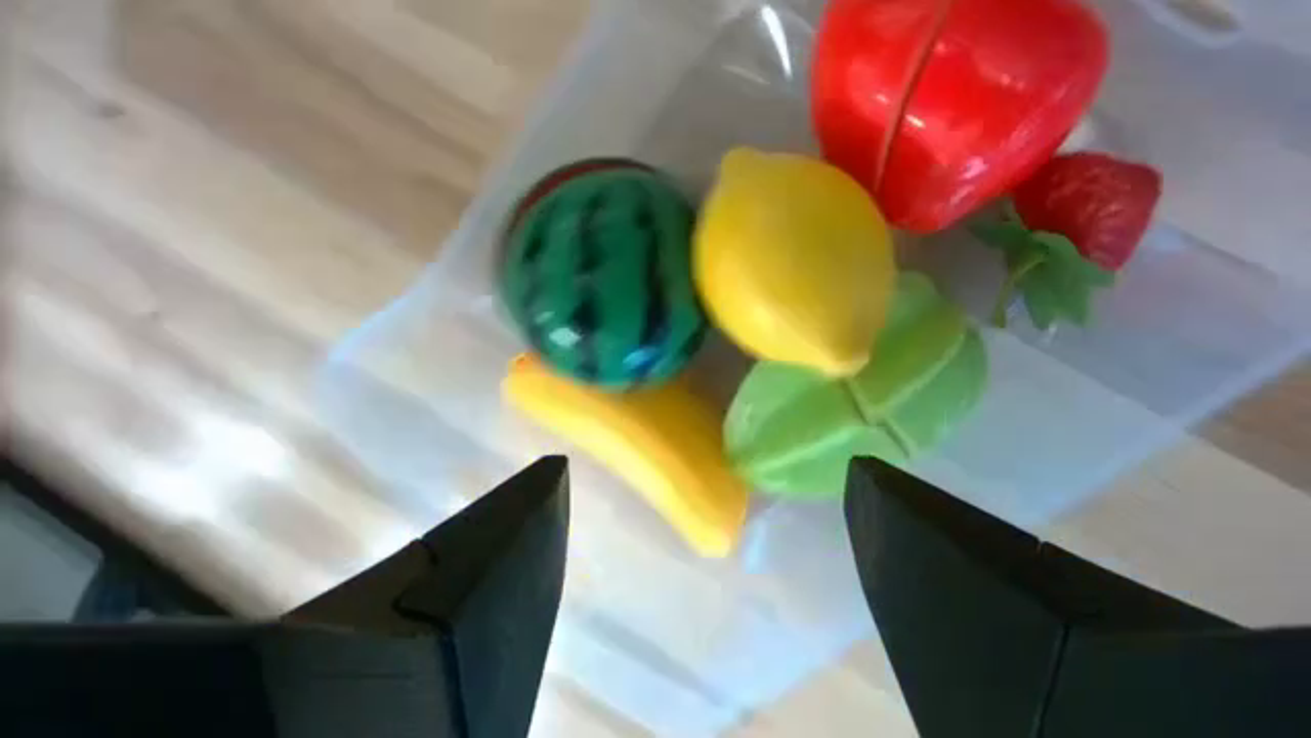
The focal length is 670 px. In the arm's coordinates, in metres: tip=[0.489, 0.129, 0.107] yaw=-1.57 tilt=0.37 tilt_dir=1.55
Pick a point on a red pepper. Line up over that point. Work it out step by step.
Red pepper: pixel (947, 99)
Spot straight below the gripper: (797, 366)
Error right in the image: about 0.027 m
Error up in the image: about 0.062 m
Image right, in the arm's axes = (cos(yaw), sin(yaw)) = (cos(-1.57), sin(-1.57)) = (0.001, -1.000)
Image up, in the arm's axes = (-sin(yaw), cos(yaw)) = (1.000, 0.001)
Move = error right * image right + error up * image up = 0.027 * (0.001, -1.000) + 0.062 * (1.000, 0.001) = (0.062, -0.027) m
Target = tip + move = (0.489, 0.129) + (0.062, -0.027) = (0.551, 0.102) m
Length of the move = sqrt(0.062^2 + (-0.027)^2) = 0.068 m
Lined up already (within 0.02 m)? 0.068 >= 0.02, so no
